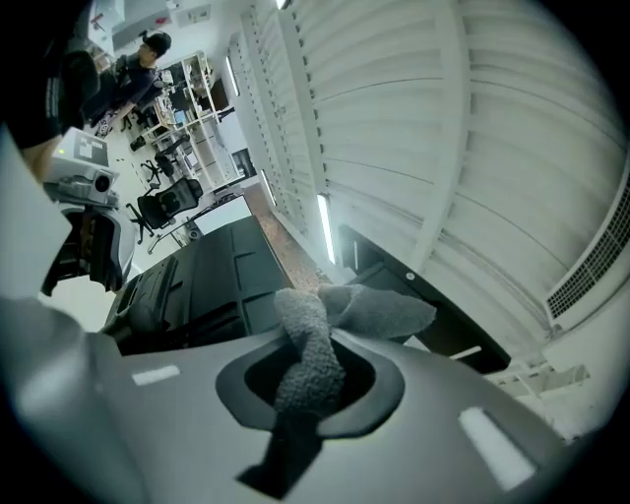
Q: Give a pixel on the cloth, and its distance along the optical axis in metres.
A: x=313, y=340, 0.080 meters
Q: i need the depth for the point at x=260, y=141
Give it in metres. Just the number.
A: 3.723
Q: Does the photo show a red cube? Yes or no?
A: No.
